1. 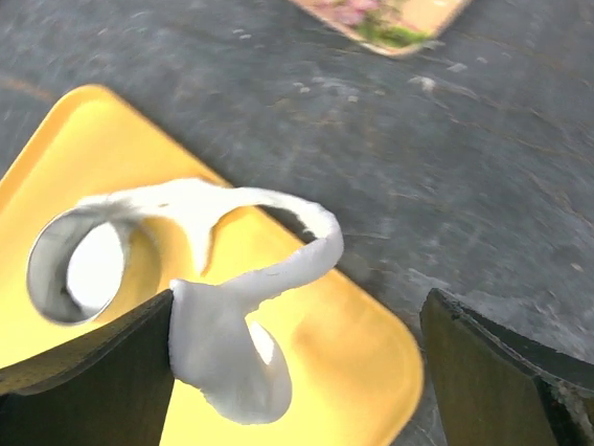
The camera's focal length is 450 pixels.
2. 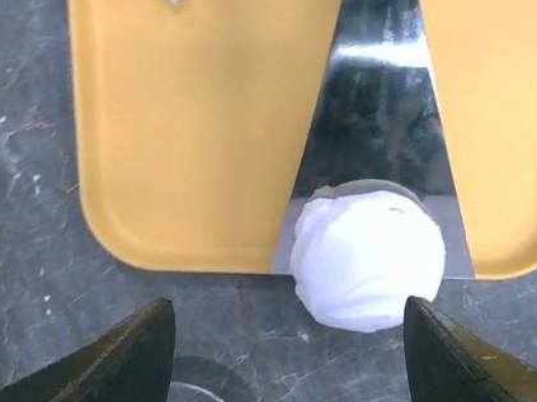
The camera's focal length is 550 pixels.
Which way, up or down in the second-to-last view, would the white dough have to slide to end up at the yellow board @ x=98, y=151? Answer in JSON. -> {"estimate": "up"}
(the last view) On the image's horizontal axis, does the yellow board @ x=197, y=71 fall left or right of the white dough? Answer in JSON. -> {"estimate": "left"}
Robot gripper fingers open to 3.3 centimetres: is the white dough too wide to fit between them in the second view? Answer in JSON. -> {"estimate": true}
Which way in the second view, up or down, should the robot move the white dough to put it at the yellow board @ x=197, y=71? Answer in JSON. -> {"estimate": "up"}
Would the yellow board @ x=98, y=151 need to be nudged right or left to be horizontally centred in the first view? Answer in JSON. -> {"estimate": "right"}
